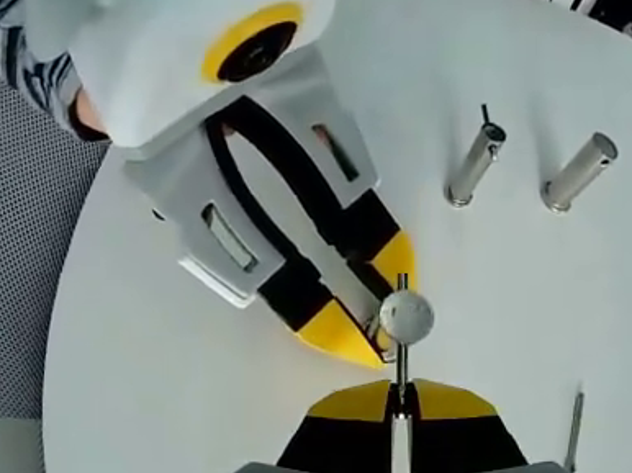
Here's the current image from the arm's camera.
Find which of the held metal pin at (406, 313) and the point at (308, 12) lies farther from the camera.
the held metal pin at (406, 313)

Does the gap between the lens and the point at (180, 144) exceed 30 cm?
no

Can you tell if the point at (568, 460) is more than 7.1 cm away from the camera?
yes

